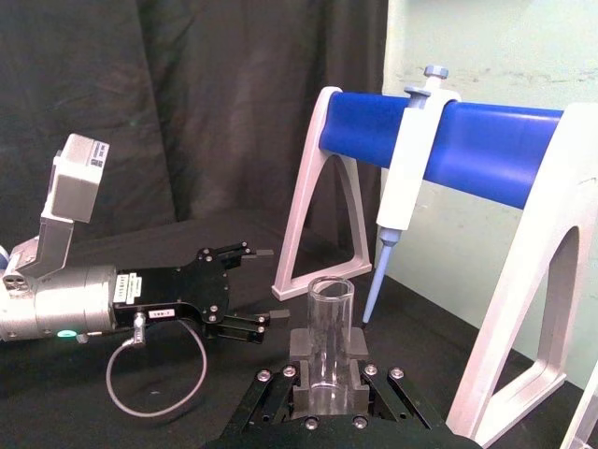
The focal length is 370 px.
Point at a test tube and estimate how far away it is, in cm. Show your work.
Pixel: (329, 292)
Endpoints: (311, 345), (348, 345)
Span in the image = 348 − 311 = 37 px
Actual span ≈ 1.4 cm
Depth = focal length × actual span ÷ span in the image = 370 × 1.4 ÷ 37 = 14.0 cm
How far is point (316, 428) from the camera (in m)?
0.101
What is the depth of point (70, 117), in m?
0.594
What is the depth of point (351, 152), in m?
0.413
